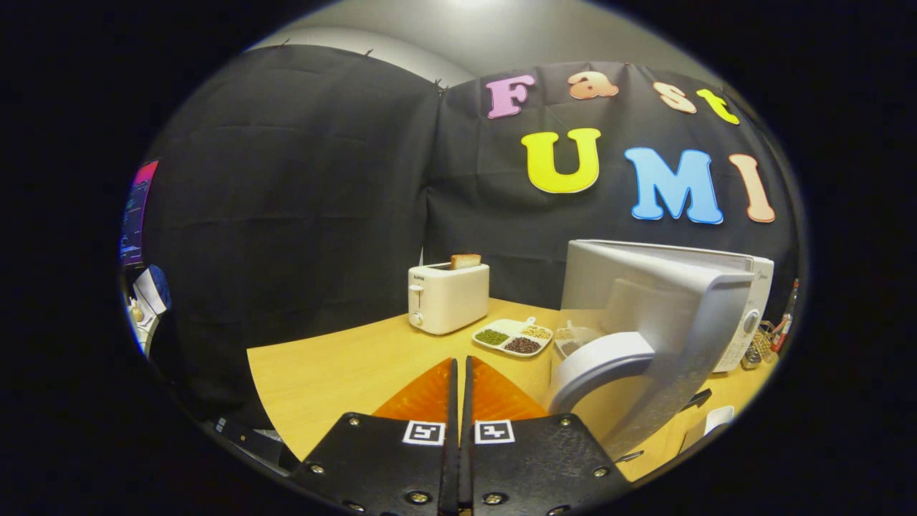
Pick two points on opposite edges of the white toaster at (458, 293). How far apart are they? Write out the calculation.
Actual span ≈ 21.1 cm
Endpoints: (408, 295), (489, 293)
Span in the image = √((489 - 408)² + (295 - 293)²) = 81 px
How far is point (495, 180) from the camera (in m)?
0.893
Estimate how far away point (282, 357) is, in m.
0.348
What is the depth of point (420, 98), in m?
0.924
